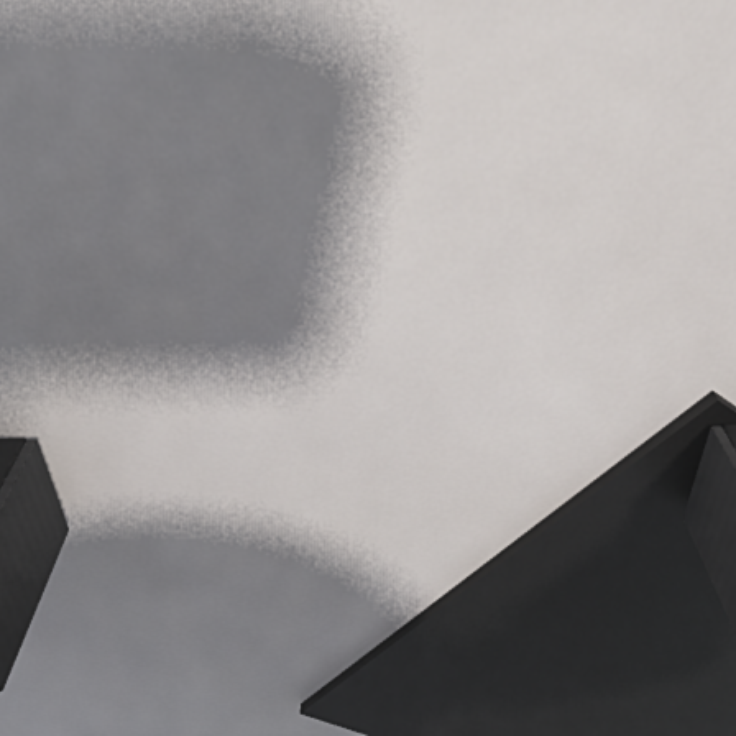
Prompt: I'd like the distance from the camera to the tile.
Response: About 14.1 cm from the camera.

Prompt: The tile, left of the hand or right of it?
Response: From what I can see, right.

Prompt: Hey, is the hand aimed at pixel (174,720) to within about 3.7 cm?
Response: no

